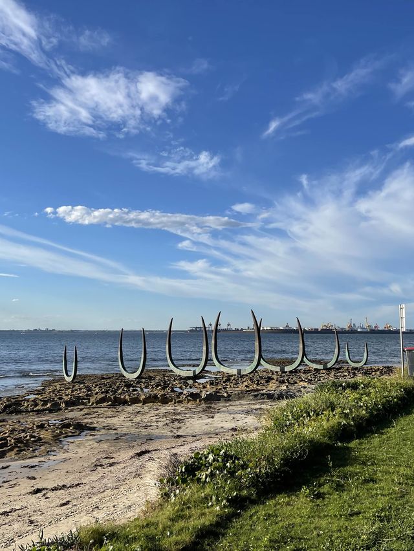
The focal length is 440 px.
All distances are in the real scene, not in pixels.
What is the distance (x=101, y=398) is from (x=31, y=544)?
12.5 metres

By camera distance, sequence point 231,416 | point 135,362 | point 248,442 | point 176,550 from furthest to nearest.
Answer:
point 135,362
point 231,416
point 248,442
point 176,550

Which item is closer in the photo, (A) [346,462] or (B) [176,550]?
(B) [176,550]

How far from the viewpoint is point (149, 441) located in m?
10.5

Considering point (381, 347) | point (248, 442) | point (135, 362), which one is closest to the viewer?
point (248, 442)

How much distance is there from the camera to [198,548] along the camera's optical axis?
4.26 m

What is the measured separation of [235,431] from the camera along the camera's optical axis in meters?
10.7

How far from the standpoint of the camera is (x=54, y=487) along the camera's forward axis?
7441mm

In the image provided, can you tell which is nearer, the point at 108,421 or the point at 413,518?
the point at 413,518

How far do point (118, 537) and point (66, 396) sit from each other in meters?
15.9

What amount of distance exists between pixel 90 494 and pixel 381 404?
6581 millimetres

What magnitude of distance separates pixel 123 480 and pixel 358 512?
13.6 ft

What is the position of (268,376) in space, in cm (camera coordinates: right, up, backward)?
(376, -622, -2716)

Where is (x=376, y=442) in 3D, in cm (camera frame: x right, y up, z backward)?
(287, -284, -749)

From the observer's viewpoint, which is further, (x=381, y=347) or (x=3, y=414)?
(x=381, y=347)

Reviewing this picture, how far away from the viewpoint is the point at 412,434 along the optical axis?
26.1ft

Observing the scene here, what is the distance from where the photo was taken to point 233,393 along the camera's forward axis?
18.1 meters

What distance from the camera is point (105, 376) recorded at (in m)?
29.0

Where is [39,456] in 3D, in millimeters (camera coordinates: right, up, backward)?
(-3610, -3904, -9539)

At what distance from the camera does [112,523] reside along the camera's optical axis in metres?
5.06

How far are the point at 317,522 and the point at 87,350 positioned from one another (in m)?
63.9

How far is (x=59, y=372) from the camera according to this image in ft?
111

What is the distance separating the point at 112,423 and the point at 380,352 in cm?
5576
